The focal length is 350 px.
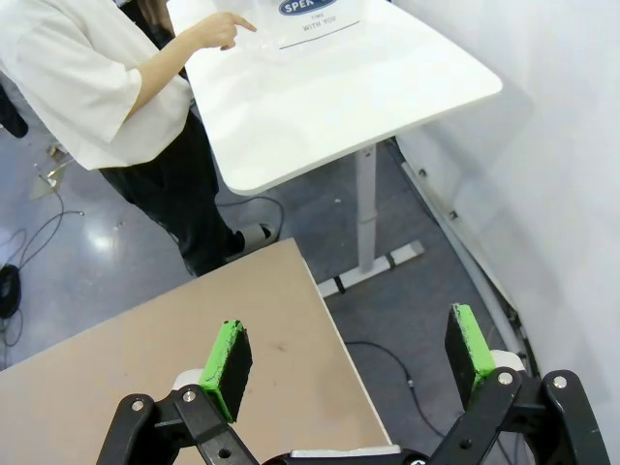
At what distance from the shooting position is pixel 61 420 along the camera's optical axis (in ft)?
1.160

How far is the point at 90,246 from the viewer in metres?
1.638

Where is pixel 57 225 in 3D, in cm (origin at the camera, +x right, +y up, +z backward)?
(-159.8, 8.9, -176.9)

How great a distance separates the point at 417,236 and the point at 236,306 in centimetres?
123.9

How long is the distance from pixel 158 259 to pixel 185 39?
3.995 feet

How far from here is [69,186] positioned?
1.930 meters

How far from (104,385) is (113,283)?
1.314 meters

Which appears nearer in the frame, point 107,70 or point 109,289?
point 107,70

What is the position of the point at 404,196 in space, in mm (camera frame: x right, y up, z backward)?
(427, 209, -1642)

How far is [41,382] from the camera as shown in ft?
1.267

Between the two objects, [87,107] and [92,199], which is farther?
[92,199]

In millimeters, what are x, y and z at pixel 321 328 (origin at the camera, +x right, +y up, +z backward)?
(7, -104, -401)

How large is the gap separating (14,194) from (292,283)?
291.1 cm

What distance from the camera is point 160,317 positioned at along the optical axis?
1.413 feet

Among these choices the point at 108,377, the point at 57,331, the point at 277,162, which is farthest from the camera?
the point at 57,331

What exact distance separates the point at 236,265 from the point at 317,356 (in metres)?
0.164

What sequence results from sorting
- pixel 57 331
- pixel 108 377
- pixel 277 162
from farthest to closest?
pixel 57 331 → pixel 277 162 → pixel 108 377

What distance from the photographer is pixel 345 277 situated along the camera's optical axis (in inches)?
55.46

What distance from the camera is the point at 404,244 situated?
151.7 cm

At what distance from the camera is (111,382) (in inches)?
15.17

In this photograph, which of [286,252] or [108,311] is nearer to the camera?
[286,252]

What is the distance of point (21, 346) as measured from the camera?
4.539 feet

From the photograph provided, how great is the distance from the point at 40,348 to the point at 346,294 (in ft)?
5.223
